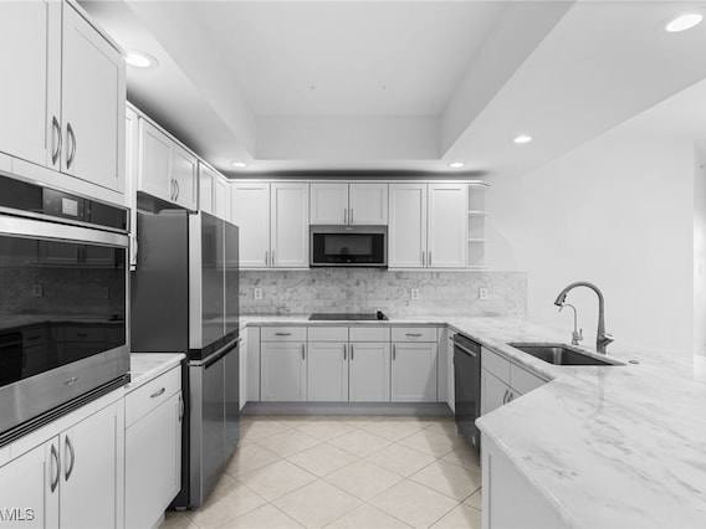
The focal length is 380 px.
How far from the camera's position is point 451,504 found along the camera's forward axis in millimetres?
2305

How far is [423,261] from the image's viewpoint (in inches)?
159

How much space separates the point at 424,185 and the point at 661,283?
308cm

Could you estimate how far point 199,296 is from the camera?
2.14 meters

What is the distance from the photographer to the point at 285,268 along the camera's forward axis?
402cm

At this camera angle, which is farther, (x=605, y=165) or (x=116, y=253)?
(x=605, y=165)

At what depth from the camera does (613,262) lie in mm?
4499

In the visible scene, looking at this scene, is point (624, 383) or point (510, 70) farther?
point (510, 70)

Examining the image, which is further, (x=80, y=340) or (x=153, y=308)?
(x=153, y=308)

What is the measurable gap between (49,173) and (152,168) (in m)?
1.17

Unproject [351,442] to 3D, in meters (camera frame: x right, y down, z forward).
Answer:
(-0.02, 1.45, 3.13)

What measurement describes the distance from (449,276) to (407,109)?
6.05 feet

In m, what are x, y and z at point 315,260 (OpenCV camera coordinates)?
(-0.39, -0.04, 3.94)

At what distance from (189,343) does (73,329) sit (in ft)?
2.99

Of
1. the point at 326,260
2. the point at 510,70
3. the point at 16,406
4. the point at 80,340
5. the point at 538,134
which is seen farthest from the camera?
the point at 326,260

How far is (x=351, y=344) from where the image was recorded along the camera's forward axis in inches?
146

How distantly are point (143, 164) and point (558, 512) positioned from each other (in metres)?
2.36

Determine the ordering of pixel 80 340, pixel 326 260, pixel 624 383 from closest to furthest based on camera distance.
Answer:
pixel 80 340 → pixel 624 383 → pixel 326 260

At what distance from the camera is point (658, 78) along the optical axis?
2.03 metres

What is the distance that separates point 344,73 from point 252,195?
5.42 ft

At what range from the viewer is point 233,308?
2776mm

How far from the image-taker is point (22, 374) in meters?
1.06

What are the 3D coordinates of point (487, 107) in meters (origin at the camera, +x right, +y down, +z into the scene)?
(0.85, -0.99, 2.44)
